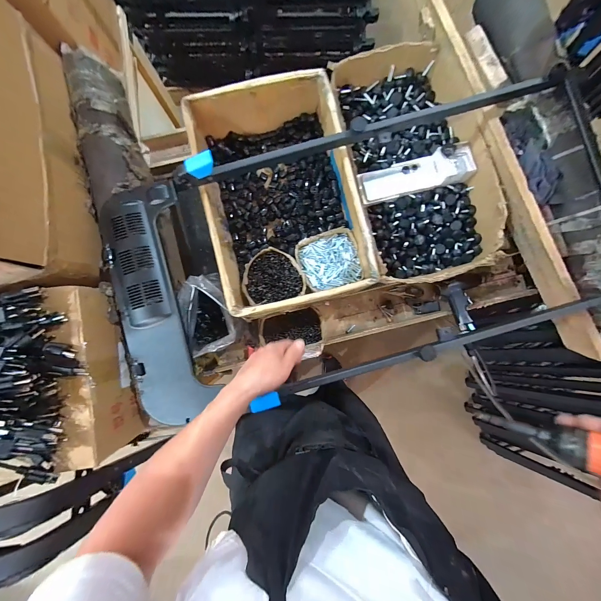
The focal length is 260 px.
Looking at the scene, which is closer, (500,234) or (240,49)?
(500,234)

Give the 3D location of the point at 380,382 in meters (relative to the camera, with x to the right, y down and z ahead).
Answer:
(0.553, 0.571, 1.802)

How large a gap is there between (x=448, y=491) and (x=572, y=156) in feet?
5.557

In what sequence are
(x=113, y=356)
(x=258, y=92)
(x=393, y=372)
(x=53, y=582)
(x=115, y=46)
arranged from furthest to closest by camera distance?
(x=393, y=372) → (x=115, y=46) → (x=258, y=92) → (x=113, y=356) → (x=53, y=582)

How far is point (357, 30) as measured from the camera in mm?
1147

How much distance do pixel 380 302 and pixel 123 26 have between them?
1.187 meters

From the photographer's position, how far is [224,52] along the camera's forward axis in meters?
1.217

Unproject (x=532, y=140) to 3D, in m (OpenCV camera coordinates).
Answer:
(0.537, -0.371, 0.600)

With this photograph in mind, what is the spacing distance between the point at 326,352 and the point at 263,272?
2.871ft

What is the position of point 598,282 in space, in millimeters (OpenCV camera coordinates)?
(704, -42, 612)

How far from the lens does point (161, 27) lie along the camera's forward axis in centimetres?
108.7

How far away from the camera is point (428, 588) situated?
0.740 ft

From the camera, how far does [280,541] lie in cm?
25.8

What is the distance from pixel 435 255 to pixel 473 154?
0.272 m

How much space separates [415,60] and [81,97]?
32.67 inches

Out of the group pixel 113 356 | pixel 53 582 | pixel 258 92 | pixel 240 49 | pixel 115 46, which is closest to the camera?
pixel 53 582

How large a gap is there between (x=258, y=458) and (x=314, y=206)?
2.079 feet

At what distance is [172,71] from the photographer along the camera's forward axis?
4.277 feet

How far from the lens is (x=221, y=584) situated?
22.4 centimetres

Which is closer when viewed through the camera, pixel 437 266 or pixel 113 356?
pixel 113 356

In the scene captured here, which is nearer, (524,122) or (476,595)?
(476,595)

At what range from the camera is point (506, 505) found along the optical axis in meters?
1.249

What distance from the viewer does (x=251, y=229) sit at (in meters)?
0.749
